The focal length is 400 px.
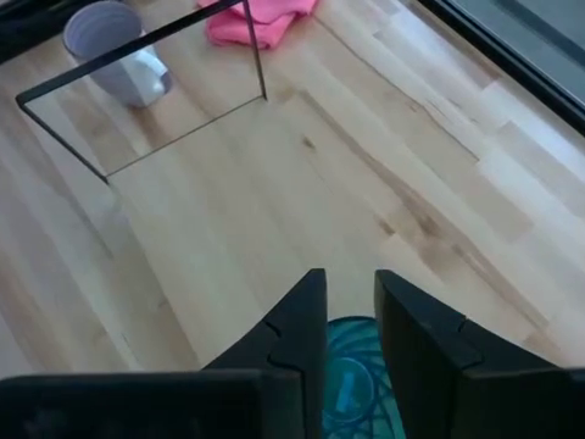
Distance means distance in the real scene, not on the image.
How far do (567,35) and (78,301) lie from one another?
2.016 m

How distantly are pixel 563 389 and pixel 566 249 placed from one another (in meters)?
0.483

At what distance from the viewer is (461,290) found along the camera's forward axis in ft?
1.382

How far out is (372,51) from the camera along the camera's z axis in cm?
54.3

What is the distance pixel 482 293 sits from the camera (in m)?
0.418

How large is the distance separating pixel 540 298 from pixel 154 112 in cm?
51.8

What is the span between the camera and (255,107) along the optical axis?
0.468 metres

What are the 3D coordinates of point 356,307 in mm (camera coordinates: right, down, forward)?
(64, 87, 389)

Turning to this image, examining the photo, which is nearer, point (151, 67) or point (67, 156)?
point (151, 67)

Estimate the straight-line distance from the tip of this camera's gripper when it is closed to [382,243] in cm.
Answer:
34.9

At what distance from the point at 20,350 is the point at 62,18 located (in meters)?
0.443

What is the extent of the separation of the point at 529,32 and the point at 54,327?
6.408ft

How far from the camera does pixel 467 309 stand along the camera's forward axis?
0.414 m

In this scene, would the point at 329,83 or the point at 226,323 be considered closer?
the point at 226,323

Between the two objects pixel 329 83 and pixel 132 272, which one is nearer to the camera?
pixel 132 272

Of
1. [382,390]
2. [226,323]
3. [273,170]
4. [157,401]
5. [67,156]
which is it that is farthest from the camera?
[67,156]

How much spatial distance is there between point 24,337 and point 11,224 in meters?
0.135

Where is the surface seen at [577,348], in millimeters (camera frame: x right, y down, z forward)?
(299, 135, 392)

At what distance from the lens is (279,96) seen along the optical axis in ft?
1.727

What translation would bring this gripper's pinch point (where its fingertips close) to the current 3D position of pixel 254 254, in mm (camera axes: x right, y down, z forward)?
(-57, 17, 300)

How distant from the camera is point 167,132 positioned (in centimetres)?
51.8

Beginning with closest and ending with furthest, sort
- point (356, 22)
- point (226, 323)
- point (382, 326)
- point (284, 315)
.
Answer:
point (284, 315)
point (382, 326)
point (226, 323)
point (356, 22)

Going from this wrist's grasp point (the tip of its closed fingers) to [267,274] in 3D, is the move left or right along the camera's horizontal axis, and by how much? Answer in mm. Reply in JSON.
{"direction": "left", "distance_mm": 43}

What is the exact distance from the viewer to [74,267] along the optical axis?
462mm

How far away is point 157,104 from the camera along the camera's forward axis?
1.755ft

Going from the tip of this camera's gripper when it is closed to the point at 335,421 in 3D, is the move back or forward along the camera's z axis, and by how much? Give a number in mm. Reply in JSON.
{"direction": "forward", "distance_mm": 235}

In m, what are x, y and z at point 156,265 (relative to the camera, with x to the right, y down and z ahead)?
(-0.135, 0.046, 0.409)
